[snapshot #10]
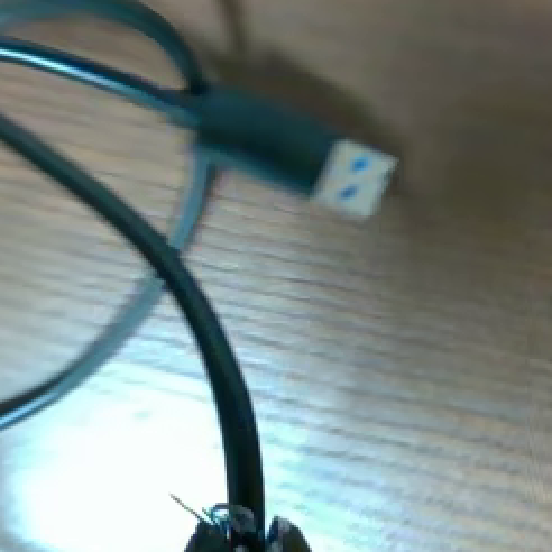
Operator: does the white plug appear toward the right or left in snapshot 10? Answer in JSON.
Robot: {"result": "right"}
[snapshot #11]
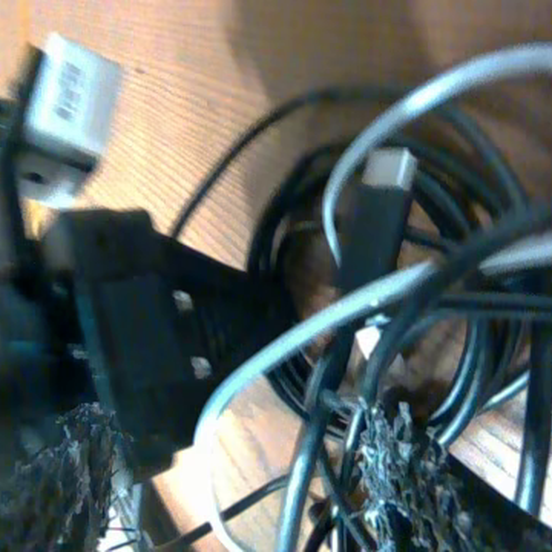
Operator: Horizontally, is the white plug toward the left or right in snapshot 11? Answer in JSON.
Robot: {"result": "left"}
